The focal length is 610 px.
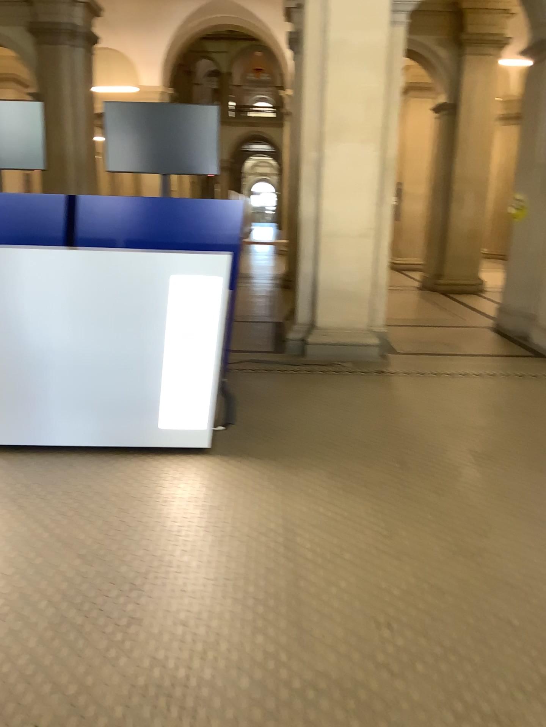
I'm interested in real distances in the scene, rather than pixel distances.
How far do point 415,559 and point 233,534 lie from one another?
0.79 m

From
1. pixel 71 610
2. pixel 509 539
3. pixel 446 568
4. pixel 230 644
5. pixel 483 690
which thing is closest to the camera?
pixel 483 690

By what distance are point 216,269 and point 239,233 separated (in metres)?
1.65

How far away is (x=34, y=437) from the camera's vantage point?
11.5 ft

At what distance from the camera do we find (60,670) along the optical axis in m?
1.88

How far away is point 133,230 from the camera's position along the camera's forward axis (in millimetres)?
4746

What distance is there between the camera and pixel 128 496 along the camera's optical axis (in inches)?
118

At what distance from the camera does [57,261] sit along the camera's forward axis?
127 inches

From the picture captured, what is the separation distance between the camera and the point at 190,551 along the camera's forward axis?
2537mm

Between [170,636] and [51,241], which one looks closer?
[170,636]

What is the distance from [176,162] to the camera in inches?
191

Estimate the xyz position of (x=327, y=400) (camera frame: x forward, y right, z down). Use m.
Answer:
(4.53, 0.40, 0.29)

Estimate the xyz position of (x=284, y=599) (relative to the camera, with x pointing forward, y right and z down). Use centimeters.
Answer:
(224, 4, 88)

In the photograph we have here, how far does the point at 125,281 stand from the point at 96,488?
1.09 meters

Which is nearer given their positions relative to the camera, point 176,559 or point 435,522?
point 176,559

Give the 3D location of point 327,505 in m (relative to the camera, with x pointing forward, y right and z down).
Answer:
(2.96, 0.26, 0.70)

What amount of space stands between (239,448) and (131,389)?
28.8 inches

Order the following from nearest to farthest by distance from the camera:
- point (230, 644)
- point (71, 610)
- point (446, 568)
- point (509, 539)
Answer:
point (230, 644), point (71, 610), point (446, 568), point (509, 539)

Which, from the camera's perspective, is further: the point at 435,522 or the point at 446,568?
the point at 435,522

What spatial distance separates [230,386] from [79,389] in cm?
160

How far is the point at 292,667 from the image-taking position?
1914 millimetres

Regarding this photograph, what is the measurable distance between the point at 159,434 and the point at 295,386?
1.60 meters

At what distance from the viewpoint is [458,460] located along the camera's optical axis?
3547mm
